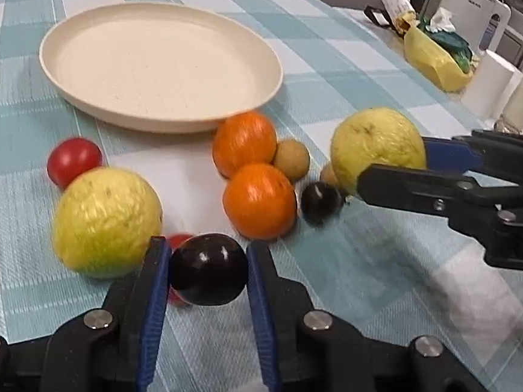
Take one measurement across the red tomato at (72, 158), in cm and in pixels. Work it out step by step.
True size ~ 3.1 cm
Opposite edges: (47, 175), (96, 144)
Size in pixels = sqrt((96 - 47)**2 + (175 - 144)**2) = 58 px
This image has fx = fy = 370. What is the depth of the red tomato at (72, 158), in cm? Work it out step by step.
Distance = focal length * true size / size in pixels = 370 * 3.1 / 58 = 19.8 cm
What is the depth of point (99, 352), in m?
0.070
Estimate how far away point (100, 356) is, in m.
0.070
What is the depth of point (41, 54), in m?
0.249
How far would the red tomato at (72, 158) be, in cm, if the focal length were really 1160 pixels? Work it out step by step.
Distance = focal length * true size / size in pixels = 1160 * 3.1 / 58 = 62.0 cm
